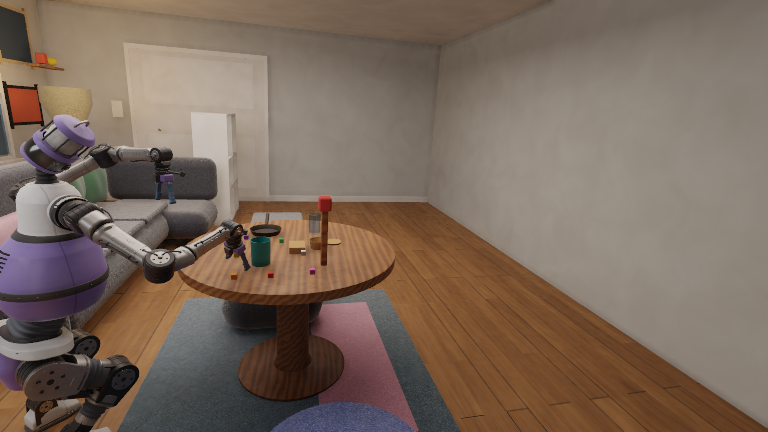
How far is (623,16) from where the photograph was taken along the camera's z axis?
284.1 cm

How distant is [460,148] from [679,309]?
139.20 inches

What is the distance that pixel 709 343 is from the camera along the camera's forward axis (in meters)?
2.271

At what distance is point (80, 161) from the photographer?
68.20 inches

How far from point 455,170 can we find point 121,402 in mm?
4738

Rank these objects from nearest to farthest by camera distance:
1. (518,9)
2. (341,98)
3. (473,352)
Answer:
(473,352) → (518,9) → (341,98)

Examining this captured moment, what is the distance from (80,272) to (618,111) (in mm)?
3408

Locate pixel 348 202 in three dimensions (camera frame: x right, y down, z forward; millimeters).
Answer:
(-596, -227, 6418)

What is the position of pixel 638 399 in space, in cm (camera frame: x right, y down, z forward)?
(143.3, 103.3, 215.2)

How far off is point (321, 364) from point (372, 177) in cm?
454.8

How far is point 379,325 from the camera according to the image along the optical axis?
270.8cm

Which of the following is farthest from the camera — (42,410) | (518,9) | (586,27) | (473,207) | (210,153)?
(473,207)

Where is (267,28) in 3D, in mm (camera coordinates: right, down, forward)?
(-1687, -2715, 5533)

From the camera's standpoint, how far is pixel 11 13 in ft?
14.365

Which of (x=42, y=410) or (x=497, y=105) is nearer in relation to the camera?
(x=42, y=410)

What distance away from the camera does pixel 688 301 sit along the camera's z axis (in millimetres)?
2389

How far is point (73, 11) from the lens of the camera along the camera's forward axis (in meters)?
4.954

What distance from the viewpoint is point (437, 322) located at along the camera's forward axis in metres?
2.827

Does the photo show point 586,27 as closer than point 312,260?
No

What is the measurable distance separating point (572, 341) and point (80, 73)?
657.0 cm

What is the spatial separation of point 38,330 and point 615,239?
342.3 cm

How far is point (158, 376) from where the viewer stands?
2.070 meters

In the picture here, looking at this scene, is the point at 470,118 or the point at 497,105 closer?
the point at 497,105
